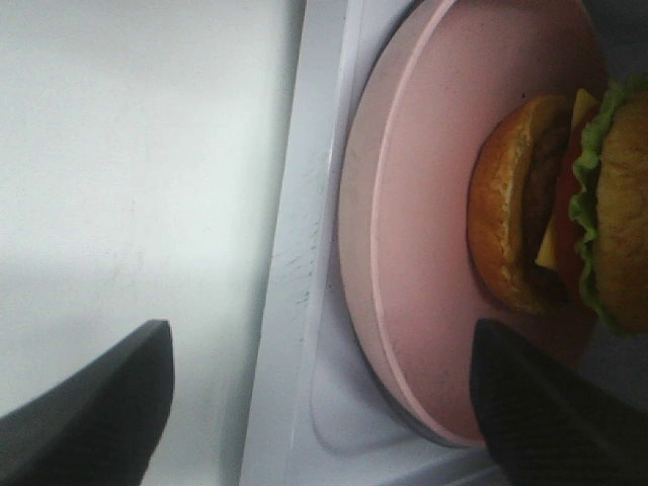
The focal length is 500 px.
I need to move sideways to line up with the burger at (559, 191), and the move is 10.3 cm right.
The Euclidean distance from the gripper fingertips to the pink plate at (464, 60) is 17.5 cm.
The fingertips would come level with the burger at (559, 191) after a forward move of 10.6 cm.
